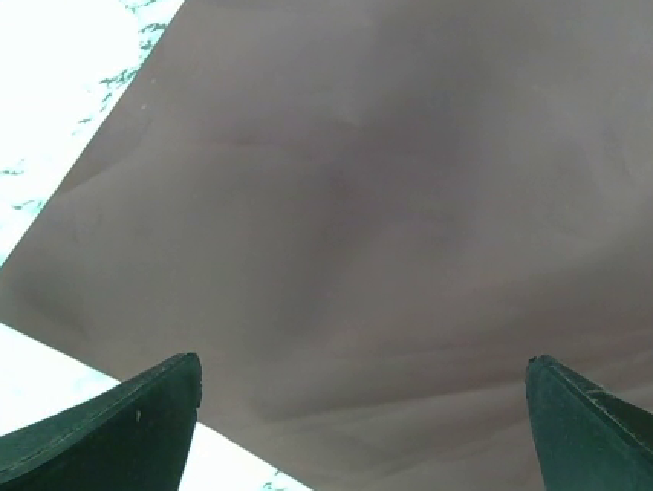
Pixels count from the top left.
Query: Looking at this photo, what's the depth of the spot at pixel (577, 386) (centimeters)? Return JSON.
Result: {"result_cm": 11.3}
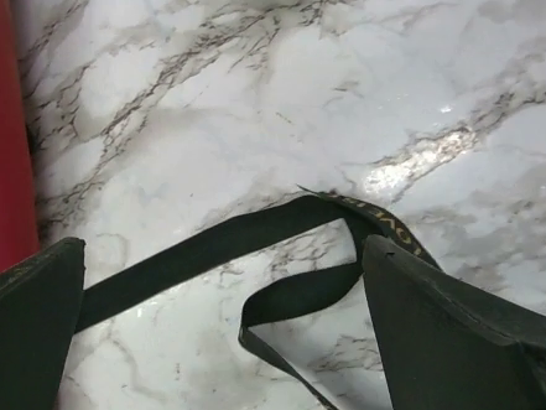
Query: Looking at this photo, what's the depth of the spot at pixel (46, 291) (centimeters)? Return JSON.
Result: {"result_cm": 11.8}
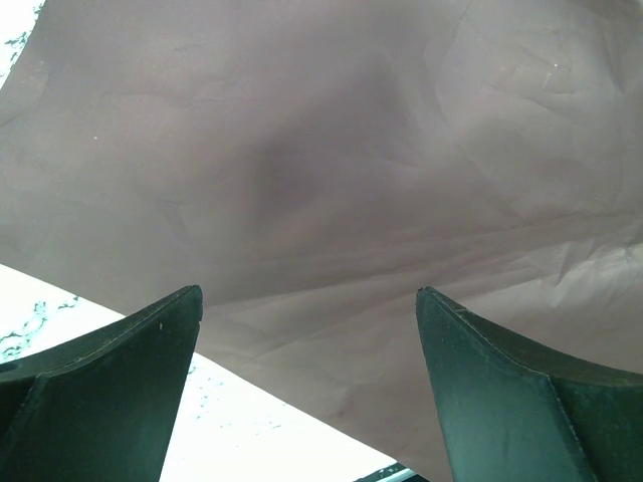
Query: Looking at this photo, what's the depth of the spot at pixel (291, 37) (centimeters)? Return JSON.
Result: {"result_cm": 16.9}
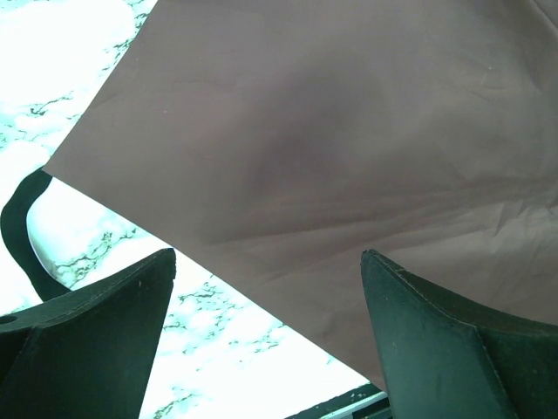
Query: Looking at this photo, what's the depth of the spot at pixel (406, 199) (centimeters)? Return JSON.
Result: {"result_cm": 24.6}
